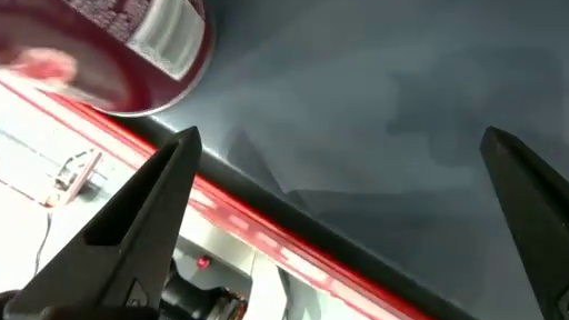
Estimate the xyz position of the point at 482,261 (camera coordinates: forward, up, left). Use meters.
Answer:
(0.136, -0.039, -0.076)

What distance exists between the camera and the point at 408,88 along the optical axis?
0.482 ft

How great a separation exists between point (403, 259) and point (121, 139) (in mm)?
124

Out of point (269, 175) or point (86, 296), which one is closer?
point (86, 296)

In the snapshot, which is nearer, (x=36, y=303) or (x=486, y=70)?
(x=36, y=303)

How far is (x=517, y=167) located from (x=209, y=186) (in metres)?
0.110

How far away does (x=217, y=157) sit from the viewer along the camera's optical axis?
0.153 meters

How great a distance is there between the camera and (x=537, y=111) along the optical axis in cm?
14.0

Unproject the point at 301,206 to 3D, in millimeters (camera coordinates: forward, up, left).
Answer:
(147, -18, -7)

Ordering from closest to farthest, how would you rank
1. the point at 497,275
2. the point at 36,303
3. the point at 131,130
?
the point at 36,303 → the point at 497,275 → the point at 131,130

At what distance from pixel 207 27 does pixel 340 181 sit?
0.267ft

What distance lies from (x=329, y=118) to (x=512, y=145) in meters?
0.067

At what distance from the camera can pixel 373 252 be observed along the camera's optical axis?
0.466 ft

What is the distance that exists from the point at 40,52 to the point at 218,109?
0.069 meters

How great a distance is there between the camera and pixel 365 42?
0.496 ft

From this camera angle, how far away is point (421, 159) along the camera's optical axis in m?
0.143

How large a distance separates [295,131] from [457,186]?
0.068m

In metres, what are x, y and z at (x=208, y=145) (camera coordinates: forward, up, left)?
(0.154, 0.006, 0.030)

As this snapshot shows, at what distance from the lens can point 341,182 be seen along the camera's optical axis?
0.145 meters

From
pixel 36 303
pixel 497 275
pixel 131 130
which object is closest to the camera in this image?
pixel 36 303

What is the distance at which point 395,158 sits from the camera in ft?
0.473

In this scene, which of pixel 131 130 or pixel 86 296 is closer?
pixel 86 296

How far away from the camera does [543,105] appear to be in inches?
5.52
